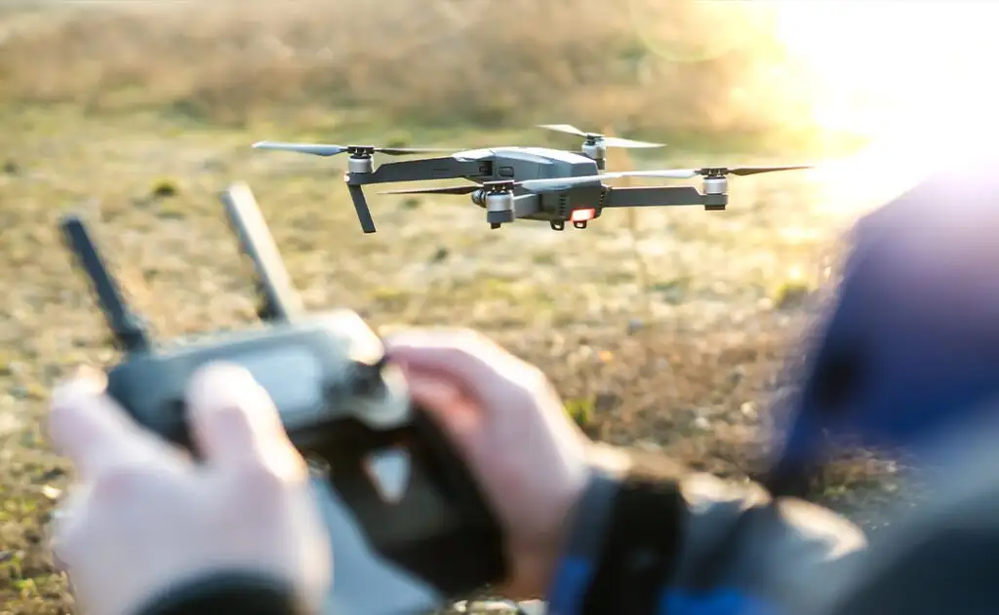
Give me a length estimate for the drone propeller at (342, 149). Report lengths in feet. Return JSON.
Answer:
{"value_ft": 0.6}
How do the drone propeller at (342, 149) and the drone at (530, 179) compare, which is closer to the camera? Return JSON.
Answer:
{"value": "drone"}
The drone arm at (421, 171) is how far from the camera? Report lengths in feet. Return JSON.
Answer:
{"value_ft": 4.7}
